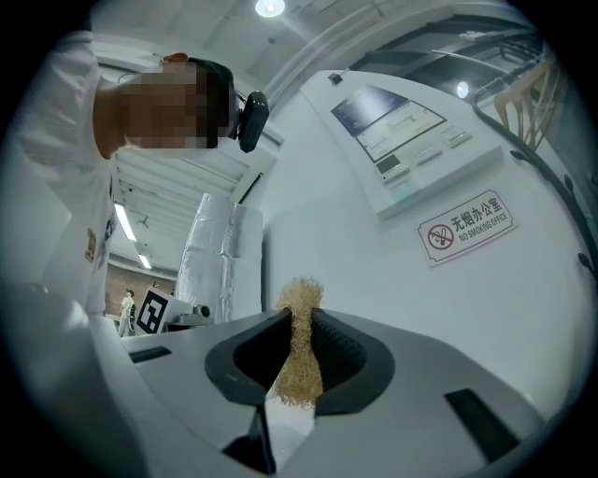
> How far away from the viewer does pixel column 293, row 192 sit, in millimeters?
800
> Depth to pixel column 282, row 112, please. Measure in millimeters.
1974
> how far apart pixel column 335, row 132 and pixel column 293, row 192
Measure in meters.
0.407
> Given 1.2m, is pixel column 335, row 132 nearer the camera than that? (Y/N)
Y.
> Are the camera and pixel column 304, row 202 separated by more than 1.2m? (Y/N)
N.
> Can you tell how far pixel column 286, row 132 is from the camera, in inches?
53.1
